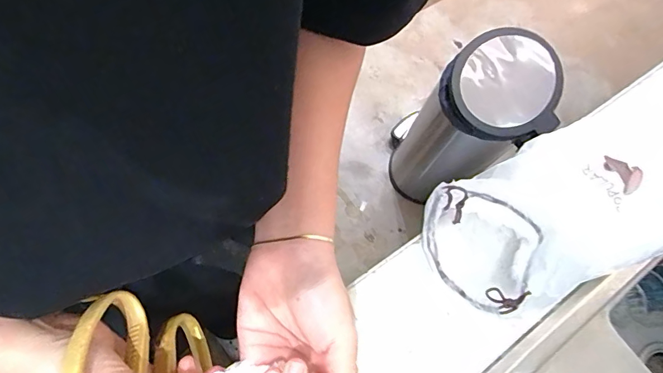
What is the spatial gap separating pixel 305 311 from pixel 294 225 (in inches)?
2.00

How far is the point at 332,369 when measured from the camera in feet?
0.750

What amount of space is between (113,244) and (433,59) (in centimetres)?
140.4

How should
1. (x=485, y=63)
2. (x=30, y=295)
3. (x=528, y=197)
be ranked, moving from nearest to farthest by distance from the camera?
1. (x=30, y=295)
2. (x=528, y=197)
3. (x=485, y=63)

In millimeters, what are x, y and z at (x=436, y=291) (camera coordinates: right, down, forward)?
(92, 93, 372)

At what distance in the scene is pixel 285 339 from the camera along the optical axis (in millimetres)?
248

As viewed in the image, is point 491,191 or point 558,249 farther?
point 491,191

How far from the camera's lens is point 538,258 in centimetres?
32.2

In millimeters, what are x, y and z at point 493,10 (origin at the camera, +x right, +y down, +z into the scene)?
(599, -651, 1609)

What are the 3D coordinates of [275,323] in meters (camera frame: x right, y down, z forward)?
(-0.033, 0.082, 0.247)

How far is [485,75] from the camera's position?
970 mm

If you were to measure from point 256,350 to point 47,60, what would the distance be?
185 millimetres

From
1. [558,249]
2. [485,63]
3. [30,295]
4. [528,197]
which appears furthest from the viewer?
[485,63]

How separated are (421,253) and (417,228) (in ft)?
2.816

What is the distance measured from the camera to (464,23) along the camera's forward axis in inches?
64.67

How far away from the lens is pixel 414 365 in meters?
0.348

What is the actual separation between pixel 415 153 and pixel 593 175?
873 millimetres

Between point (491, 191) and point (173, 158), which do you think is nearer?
point (173, 158)

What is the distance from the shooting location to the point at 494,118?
35.06 inches

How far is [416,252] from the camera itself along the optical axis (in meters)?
0.387

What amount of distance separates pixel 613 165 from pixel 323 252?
269 millimetres

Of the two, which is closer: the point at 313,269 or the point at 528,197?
the point at 313,269

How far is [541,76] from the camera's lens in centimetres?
98.5
